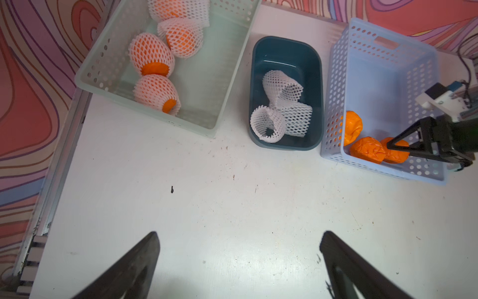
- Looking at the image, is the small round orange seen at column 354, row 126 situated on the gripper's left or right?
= right
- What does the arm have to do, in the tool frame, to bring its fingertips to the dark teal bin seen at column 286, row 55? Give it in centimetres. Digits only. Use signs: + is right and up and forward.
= 11.9, 9.1, 41.1
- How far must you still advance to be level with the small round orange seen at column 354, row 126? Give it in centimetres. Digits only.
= 29.8
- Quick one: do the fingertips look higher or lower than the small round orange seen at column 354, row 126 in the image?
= Lower
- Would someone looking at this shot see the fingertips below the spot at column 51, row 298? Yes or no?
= No
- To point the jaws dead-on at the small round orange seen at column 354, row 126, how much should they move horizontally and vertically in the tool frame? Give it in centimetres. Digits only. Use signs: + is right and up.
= 26.3, -4.4
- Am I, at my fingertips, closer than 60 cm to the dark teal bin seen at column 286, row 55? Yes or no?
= Yes
